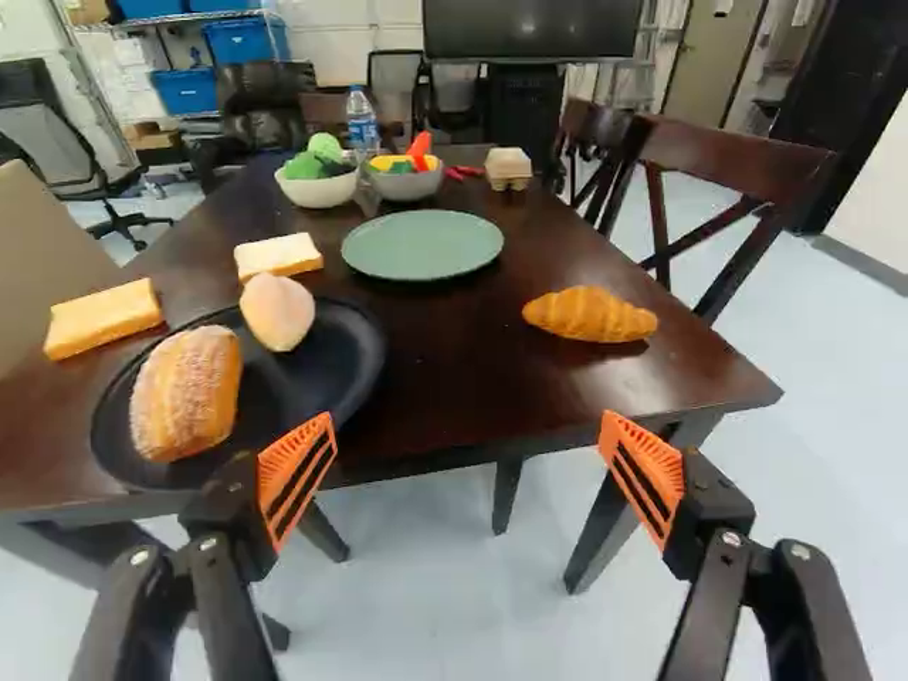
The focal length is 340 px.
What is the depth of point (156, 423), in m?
0.213
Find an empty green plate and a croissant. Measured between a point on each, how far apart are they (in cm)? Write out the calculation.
Empty green plate: at (424, 246), depth ≈ 53.9 cm
Croissant: at (588, 315), depth ≈ 35.1 cm
Difference in the image plane ≈ 23.2 cm
Depth difference = 53.9 − 35.1 = 18.8 cm
Total distance = √(difference in the image plane² + depth difference²) = √(23.2² + 18.8²) = 29.9 cm
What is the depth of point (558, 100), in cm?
299.5
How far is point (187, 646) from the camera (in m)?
0.654
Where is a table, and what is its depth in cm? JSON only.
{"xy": [461, 348], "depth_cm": 36.2}
